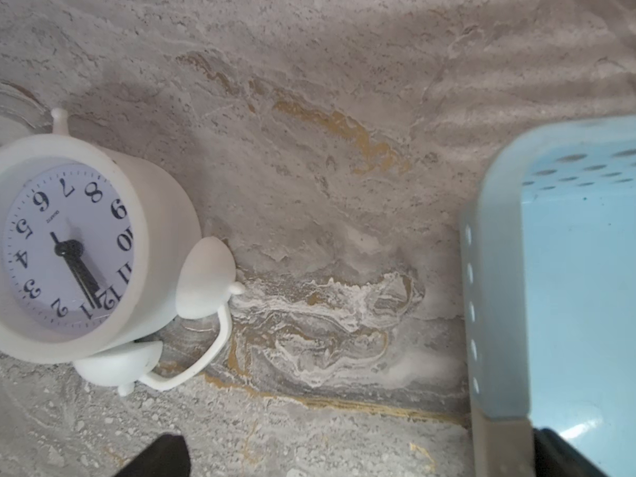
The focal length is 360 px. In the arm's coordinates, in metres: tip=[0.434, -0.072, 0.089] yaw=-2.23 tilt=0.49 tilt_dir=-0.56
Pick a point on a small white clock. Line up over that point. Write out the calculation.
Small white clock: pixel (65, 253)
Going straight down, the gripper lands at: (364, 357)
Error right in the image ≈ -0.121 m
Error up in the image ≈ 0.048 m
Image right, in the arm's axes = (cos(yaw), sin(yaw)) = (cos(-2.23), sin(-2.23)) = (-0.612, -0.790)
Image up, in the arm's axes = (-sin(yaw), cos(yaw)) = (0.790, -0.612)
Move = error right × image right + error up × image up = -0.121 × (-0.612, -0.790) + 0.048 × (0.790, -0.612) = (0.112, 0.066) m
New position = tip + move = (0.434, -0.072) + (0.112, 0.066) = (0.546, -0.006) m
Length of the move = √(0.112² + 0.066²) = 0.130 m
Lined up to begin with (within 0.02 m)? 0.130 ≥ 0.02, so no
